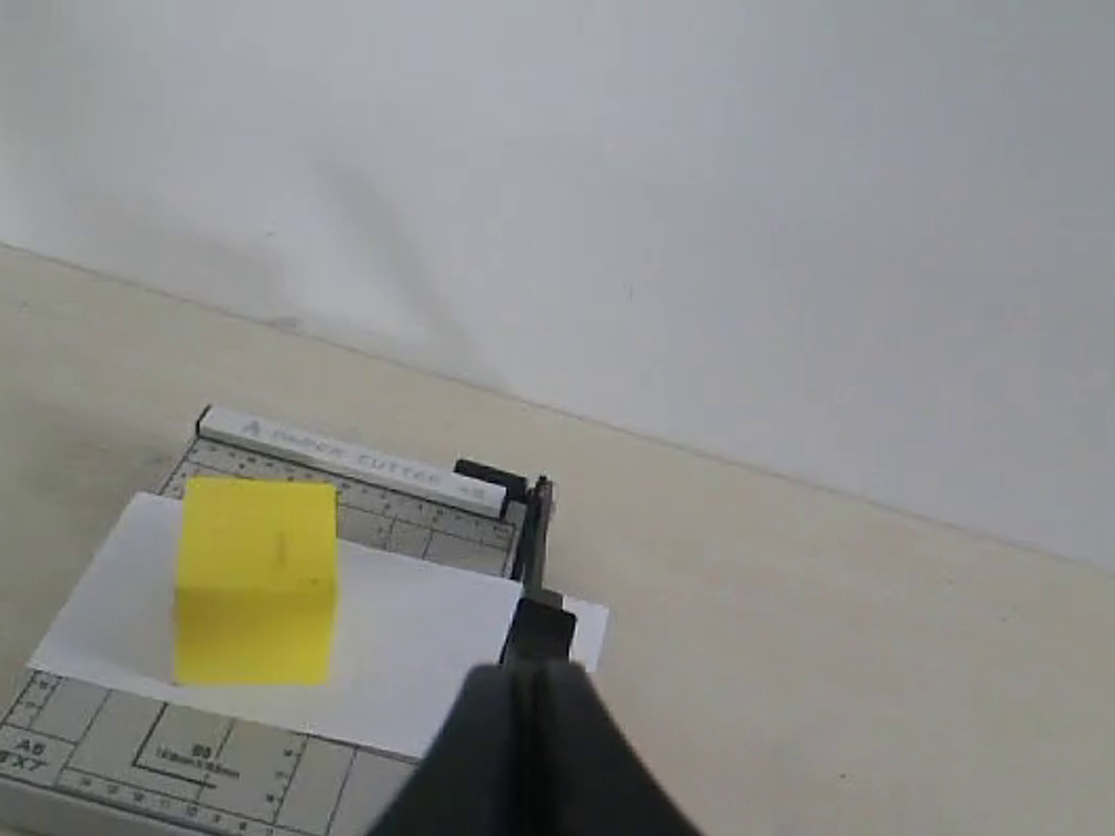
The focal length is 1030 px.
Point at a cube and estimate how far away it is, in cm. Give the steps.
Pixel: (257, 578)
Endpoints: (255, 479), (255, 683)
Apparent size = 683 - 479 = 204 px
Physical size ≈ 8.4 cm
Depth = focal length × physical size / apparent size = 1030 × 8.4 / 204 = 42.4 cm
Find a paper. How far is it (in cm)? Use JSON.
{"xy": [421, 641], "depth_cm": 46.6}
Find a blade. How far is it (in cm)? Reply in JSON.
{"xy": [536, 551], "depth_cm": 51.0}
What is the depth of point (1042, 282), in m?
0.56
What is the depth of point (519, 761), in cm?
9.7
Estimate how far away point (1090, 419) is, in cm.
61.3
